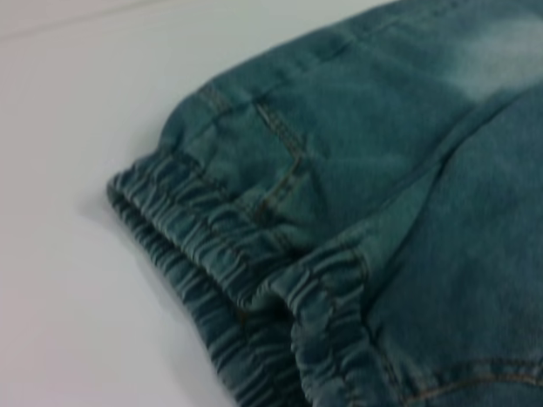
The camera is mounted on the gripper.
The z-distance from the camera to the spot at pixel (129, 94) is 350 mm.
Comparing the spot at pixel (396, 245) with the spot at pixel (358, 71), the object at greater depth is the spot at pixel (358, 71).
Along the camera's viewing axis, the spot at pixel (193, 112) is 320 mm out.
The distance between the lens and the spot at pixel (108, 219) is 281 mm.
